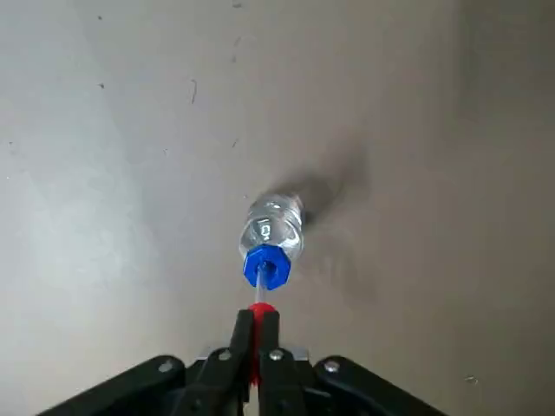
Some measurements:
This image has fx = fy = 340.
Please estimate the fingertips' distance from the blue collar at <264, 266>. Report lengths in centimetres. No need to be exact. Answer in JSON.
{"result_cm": 9}
